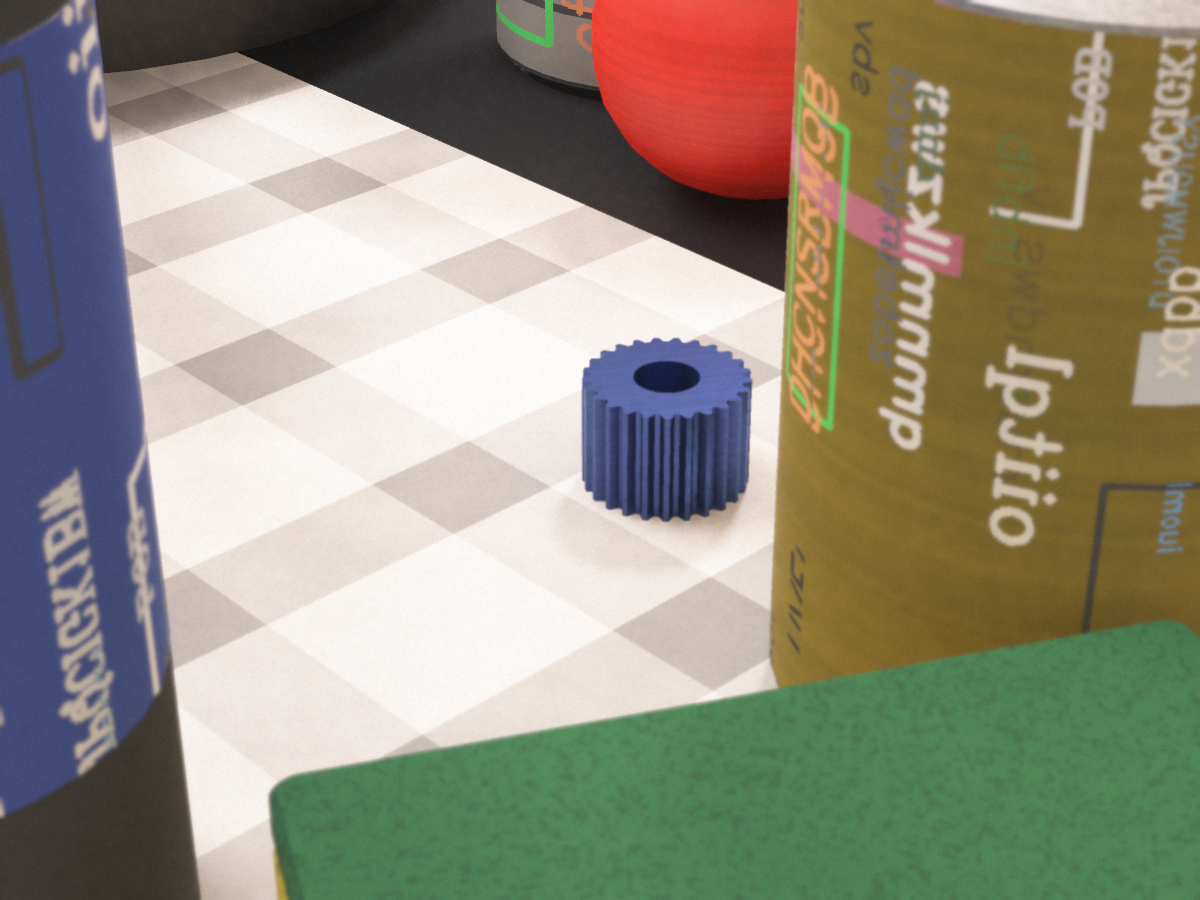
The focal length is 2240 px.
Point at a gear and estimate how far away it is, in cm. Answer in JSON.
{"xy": [666, 428], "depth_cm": 33.0}
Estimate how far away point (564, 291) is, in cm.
40.5
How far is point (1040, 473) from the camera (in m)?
0.245
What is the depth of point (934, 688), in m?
0.234
